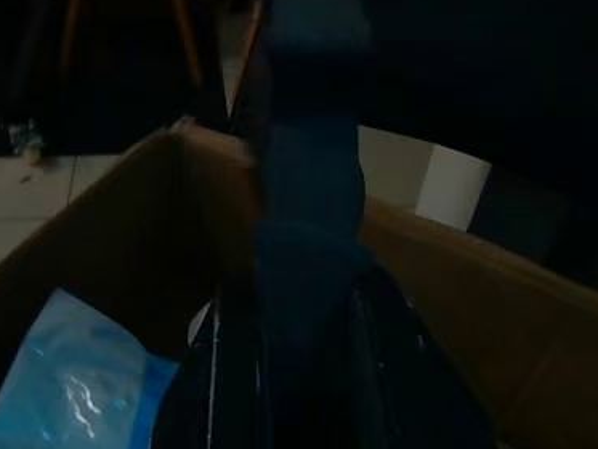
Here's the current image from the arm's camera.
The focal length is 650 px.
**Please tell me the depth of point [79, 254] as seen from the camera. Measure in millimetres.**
That's 454 millimetres.

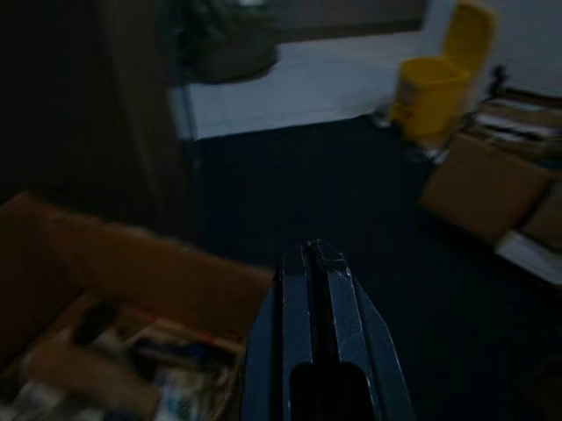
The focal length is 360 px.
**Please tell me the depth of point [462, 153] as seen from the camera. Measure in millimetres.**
That's 1003 millimetres.

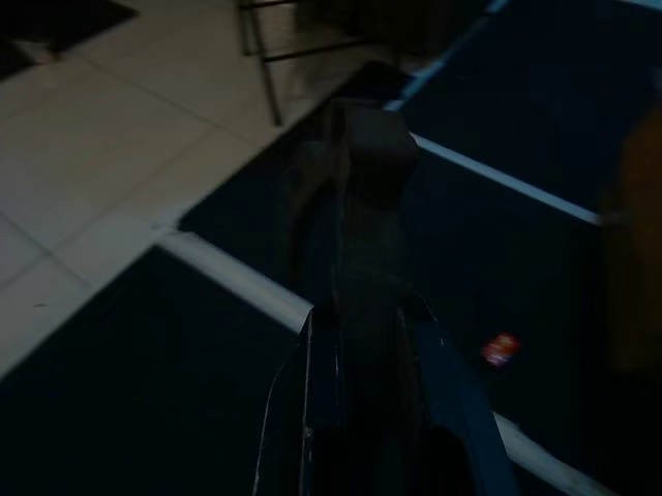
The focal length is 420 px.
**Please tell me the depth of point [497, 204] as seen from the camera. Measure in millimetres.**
That's 1014 millimetres.

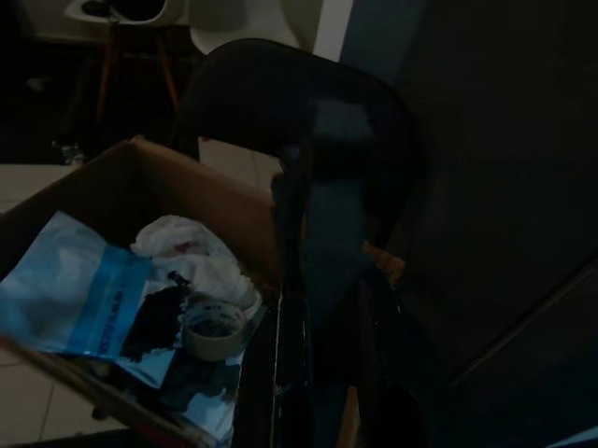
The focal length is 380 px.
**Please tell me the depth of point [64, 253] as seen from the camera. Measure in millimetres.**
That's 440 millimetres.

